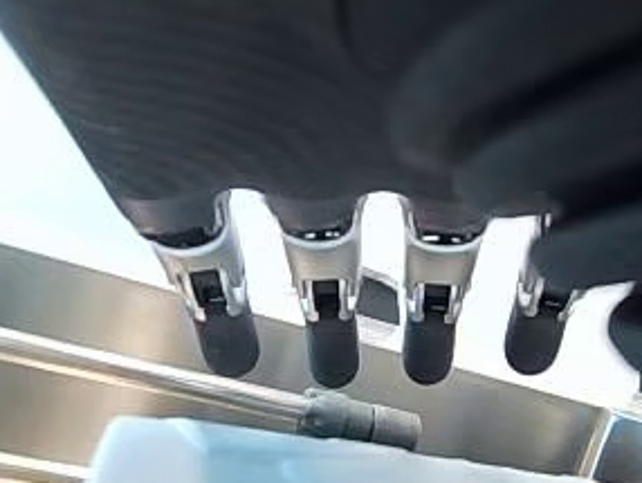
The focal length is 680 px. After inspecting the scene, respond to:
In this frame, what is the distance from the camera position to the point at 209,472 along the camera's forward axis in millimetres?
119

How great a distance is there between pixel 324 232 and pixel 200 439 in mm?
44

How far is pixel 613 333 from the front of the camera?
0.07 metres

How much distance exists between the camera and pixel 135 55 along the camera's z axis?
0.256 feet

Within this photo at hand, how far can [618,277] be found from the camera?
0.07m

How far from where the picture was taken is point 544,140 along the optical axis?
62mm

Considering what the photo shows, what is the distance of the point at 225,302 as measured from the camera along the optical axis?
0.473 feet

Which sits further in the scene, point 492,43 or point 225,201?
point 225,201

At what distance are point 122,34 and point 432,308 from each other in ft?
0.31

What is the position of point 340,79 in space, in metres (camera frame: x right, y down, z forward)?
(0.002, -0.017, 0.075)

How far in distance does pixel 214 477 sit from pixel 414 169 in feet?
0.22

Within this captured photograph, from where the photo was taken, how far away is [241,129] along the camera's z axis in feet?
0.28

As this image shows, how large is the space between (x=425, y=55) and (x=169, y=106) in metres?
0.03

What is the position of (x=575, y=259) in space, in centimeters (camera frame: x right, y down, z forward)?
(2.7, 0.2, 6.9)

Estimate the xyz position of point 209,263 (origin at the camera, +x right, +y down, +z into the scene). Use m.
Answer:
(-0.021, 0.004, 0.133)

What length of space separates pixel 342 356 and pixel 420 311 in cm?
2.7

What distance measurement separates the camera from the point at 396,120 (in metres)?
0.08

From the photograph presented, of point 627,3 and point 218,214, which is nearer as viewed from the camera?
point 627,3

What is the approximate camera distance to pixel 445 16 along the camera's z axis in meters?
0.06
